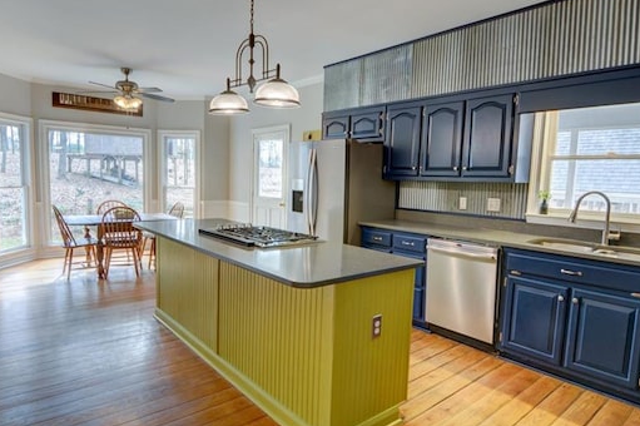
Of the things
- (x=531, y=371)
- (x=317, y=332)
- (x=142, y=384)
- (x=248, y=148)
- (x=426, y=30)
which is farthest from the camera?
(x=248, y=148)

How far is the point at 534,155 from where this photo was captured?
3.50m

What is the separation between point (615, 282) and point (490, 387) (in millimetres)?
1005

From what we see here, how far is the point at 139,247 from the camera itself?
5.10 metres

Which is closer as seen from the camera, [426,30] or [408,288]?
[408,288]

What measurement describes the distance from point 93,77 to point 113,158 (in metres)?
1.42

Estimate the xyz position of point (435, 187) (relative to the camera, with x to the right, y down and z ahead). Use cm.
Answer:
(114, -26, 412)

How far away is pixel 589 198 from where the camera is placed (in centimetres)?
327

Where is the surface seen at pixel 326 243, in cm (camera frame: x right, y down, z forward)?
(4, 21, 275)

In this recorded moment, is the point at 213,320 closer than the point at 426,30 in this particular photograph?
Yes

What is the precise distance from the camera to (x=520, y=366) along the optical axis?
306cm

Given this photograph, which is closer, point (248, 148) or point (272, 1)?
point (272, 1)

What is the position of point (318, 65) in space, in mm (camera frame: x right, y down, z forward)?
(-24, -1747, 4821)

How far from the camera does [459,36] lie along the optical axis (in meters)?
3.61

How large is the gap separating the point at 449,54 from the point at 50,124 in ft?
18.1

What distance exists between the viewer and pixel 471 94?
3537 mm

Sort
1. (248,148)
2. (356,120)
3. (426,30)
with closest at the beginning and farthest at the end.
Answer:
(426,30) < (356,120) < (248,148)

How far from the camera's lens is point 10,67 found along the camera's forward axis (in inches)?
193

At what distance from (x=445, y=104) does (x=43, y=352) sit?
3.85m

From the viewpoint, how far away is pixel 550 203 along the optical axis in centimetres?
345

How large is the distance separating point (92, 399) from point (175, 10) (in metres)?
2.86

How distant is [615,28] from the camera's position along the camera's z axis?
9.14 feet

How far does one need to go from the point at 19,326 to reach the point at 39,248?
2984 millimetres
